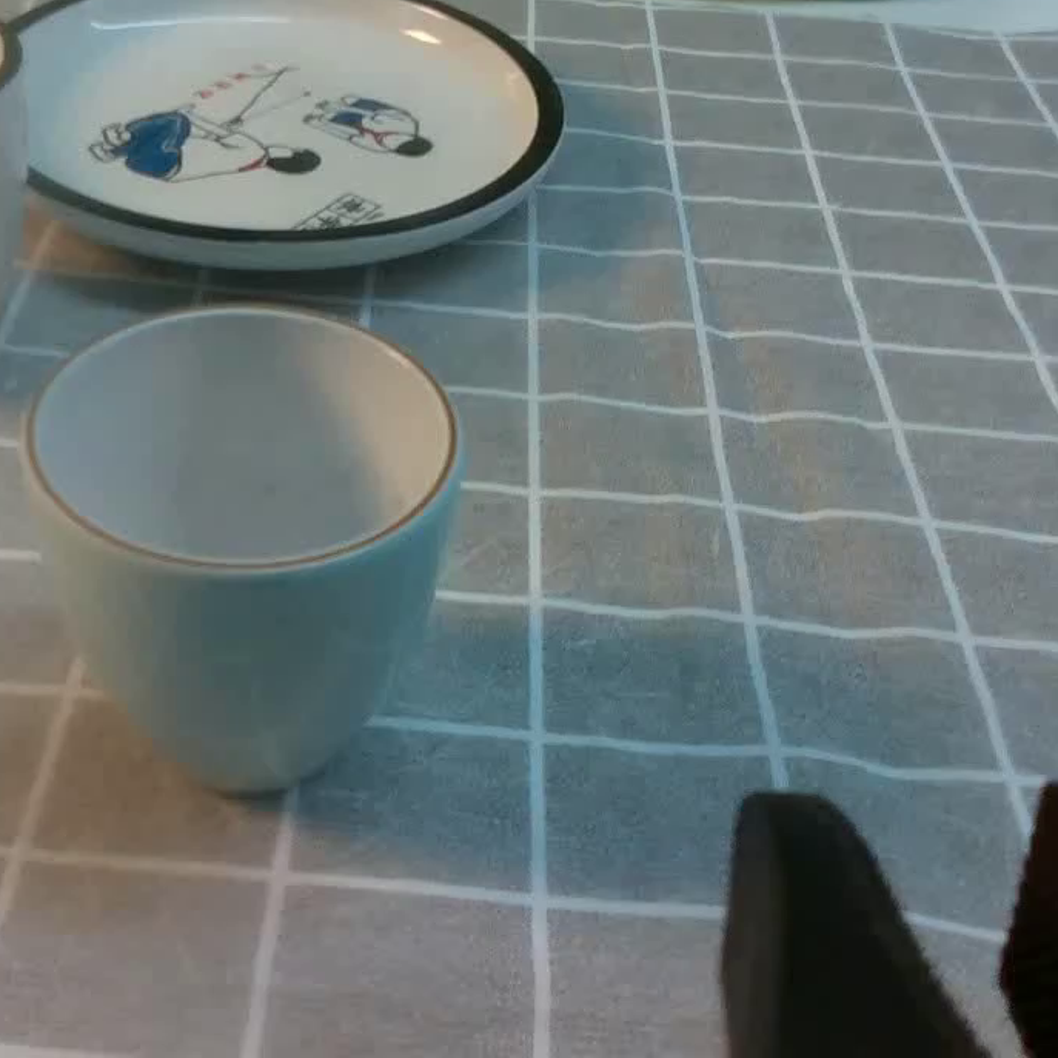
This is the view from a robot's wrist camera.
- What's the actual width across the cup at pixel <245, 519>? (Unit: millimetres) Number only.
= 77
